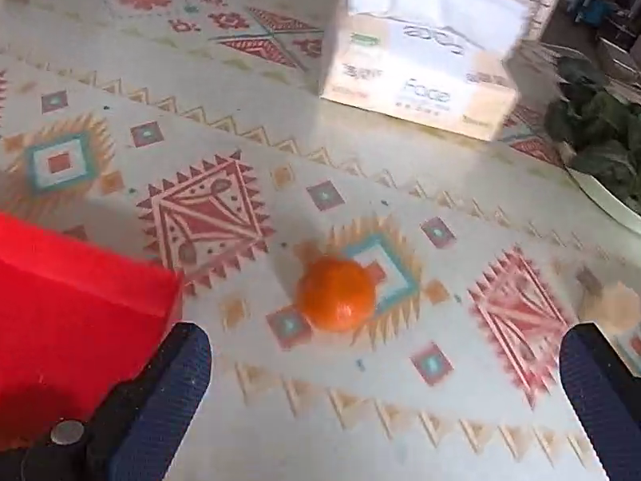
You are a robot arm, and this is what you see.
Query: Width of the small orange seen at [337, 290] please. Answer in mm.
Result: Around 35 millimetres
